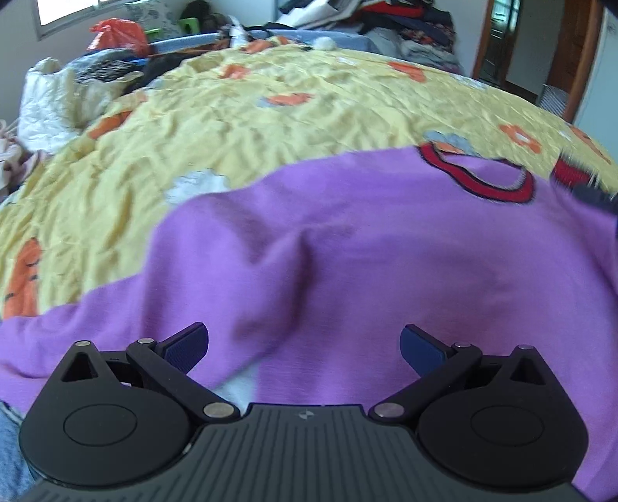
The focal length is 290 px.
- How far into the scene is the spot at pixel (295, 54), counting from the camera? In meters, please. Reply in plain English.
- Roughly 0.617 m.
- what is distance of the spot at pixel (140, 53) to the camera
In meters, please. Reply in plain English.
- It's roughly 0.909 m from the lens.
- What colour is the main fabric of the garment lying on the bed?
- It is purple.
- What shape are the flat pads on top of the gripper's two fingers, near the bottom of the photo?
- They are rounded, with a circular outline marked on each.
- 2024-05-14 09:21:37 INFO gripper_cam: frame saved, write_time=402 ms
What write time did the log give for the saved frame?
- 402 ms
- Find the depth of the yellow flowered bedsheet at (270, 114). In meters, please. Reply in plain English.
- Somewhere near 0.374 m.
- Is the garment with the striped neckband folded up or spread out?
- It is spread out across the bed, with a few wrinkles.
